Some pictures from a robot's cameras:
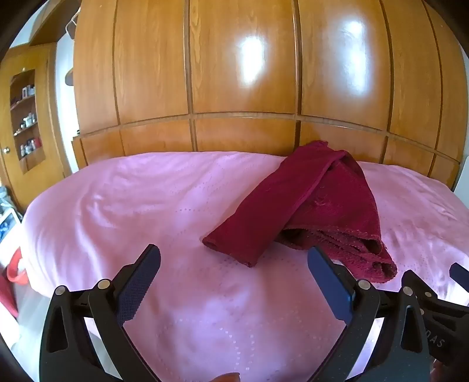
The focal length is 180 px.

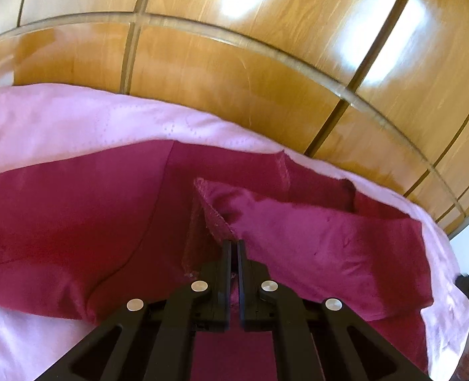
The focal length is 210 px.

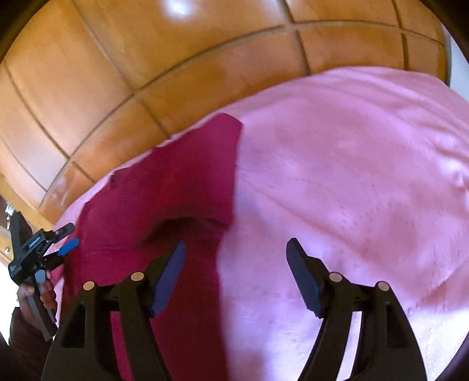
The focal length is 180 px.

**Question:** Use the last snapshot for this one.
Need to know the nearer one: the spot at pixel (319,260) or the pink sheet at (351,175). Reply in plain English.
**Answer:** Of the pink sheet at (351,175) and the spot at pixel (319,260), the one nearer the lens is the spot at pixel (319,260).

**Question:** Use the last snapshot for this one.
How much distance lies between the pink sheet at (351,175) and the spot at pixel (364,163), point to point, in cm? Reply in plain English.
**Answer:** Going straight from the pink sheet at (351,175) to the spot at pixel (364,163) covers 2.4 cm.

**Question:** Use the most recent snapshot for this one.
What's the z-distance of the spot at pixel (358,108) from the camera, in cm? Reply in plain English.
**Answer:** Relative to the camera, the spot at pixel (358,108) sits at a depth of 19.5 cm.

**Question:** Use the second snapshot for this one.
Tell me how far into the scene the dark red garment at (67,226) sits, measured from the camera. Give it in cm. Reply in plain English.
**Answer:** The dark red garment at (67,226) sits 11.4 cm from the camera.

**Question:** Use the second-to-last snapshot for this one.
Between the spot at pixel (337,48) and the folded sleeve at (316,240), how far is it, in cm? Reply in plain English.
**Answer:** The spot at pixel (337,48) lies at a distance from the folded sleeve at (316,240) of about 29.2 cm.

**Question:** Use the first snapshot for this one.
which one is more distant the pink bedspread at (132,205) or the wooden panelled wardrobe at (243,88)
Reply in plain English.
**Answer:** For the pink bedspread at (132,205) versus the wooden panelled wardrobe at (243,88), the deeper object is the wooden panelled wardrobe.

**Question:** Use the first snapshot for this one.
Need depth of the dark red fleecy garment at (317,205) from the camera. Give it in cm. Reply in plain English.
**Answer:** The dark red fleecy garment at (317,205) has a depth from the camera of 21.5 cm.

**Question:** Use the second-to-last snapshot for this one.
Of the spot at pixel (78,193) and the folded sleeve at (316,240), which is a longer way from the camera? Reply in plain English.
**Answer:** Of the spot at pixel (78,193) and the folded sleeve at (316,240), the more distant from the viewpoint is the folded sleeve at (316,240).

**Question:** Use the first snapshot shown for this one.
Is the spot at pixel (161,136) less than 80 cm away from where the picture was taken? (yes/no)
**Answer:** yes

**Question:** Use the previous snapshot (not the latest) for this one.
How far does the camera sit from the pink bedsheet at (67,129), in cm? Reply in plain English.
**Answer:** The photo places the pink bedsheet at (67,129) at a depth of 17.0 cm.

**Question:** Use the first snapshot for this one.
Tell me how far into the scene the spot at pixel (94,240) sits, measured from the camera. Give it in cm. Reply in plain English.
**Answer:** The z-distance from the camera to the spot at pixel (94,240) is 24.1 cm.

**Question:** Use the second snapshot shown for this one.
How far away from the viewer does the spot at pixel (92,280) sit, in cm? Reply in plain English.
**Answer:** The range from the camera to the spot at pixel (92,280) is 10.1 cm.

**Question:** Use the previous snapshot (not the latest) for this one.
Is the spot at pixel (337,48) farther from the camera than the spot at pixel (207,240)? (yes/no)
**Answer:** yes

